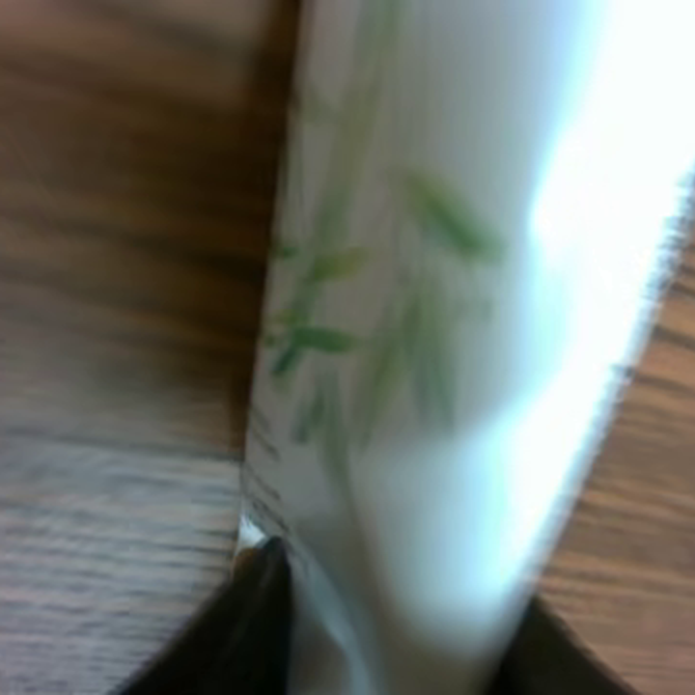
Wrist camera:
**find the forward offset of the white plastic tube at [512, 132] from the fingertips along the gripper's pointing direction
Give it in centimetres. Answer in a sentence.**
Depth-wise, along the approach, the white plastic tube at [512, 132] lies in front of the fingers by 2.0 cm.

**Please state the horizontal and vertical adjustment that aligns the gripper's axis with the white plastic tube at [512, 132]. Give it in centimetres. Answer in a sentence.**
Centering the claw on the white plastic tube at [512, 132] means moving it 2.0 cm right and 6.2 cm up.

